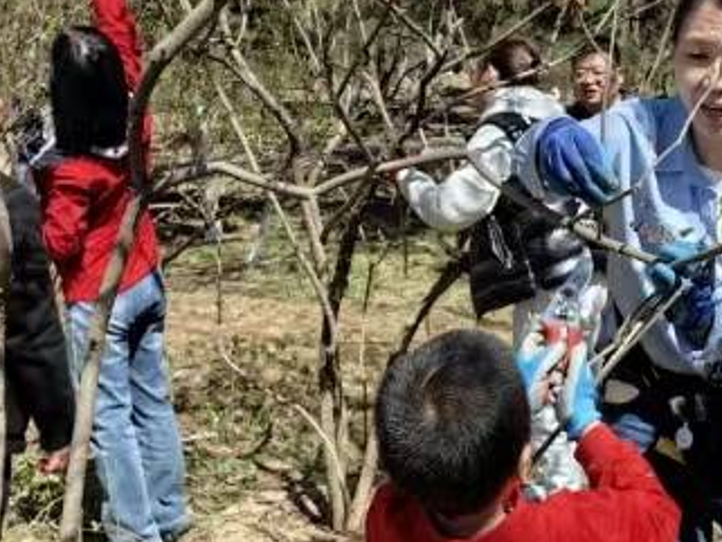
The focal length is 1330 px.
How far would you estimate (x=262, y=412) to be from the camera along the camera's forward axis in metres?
5.97

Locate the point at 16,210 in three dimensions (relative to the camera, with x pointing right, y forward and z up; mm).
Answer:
(-710, 2779, 127)

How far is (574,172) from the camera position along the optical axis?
6.94 ft

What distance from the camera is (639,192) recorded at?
2263mm

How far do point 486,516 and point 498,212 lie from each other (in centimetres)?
154

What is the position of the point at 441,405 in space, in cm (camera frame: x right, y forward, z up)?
(11, 172, -17)

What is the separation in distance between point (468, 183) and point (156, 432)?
67.2 inches

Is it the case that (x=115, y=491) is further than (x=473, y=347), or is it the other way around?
(x=115, y=491)

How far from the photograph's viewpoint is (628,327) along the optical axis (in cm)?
223

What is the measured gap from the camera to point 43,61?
27.5ft

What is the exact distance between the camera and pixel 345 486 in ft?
14.9

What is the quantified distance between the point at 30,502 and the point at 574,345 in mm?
2422

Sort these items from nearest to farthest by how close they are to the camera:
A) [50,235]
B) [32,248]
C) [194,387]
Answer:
[32,248] < [50,235] < [194,387]

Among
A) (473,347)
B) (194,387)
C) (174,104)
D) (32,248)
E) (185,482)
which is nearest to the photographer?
(473,347)

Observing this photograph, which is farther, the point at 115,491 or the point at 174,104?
the point at 174,104

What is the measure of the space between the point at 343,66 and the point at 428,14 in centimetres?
159

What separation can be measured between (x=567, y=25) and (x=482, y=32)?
1089 millimetres

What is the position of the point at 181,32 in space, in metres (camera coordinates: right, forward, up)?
(-0.21, 1.60, 0.29)

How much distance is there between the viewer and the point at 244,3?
16.0 feet

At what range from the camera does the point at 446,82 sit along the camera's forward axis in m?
5.88

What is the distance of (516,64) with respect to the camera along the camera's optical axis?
3.98 meters

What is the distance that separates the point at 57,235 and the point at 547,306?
1.51 meters

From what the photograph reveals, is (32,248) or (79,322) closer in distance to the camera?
(32,248)
